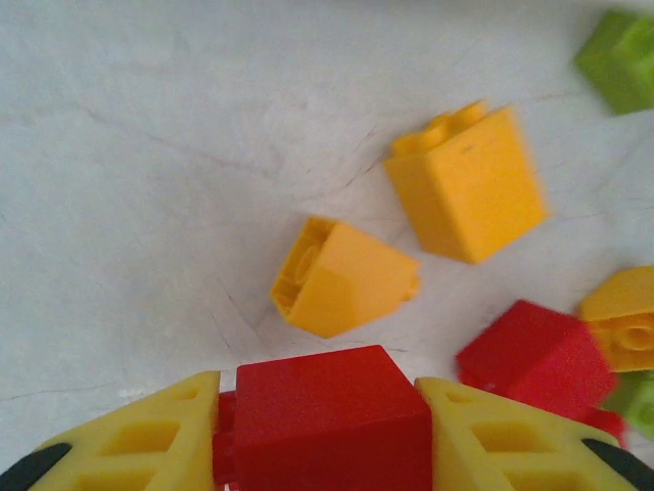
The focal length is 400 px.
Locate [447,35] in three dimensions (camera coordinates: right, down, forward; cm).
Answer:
(4.5, -7.6, 14.3)

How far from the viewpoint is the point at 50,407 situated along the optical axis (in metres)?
0.123

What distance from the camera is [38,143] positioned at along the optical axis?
11.3cm

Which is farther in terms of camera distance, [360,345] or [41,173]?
[360,345]

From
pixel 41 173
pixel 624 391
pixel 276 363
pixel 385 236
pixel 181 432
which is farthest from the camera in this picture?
pixel 624 391

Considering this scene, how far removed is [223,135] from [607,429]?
0.175 meters

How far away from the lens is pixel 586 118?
0.540 ft

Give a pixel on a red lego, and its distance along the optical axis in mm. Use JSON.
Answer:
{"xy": [332, 435], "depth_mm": 68}

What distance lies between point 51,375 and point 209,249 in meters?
0.061

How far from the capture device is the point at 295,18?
0.420 feet

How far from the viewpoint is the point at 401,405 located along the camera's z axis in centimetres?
7.5

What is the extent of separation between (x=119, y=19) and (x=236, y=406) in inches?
4.41

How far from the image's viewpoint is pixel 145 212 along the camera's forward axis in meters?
0.124

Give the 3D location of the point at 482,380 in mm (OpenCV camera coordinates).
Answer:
(59, 49, 146)

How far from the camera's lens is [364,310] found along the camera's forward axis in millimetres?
113

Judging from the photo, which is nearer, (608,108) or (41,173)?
(41,173)

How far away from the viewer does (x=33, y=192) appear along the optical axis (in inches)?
4.51

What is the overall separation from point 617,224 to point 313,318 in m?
0.153
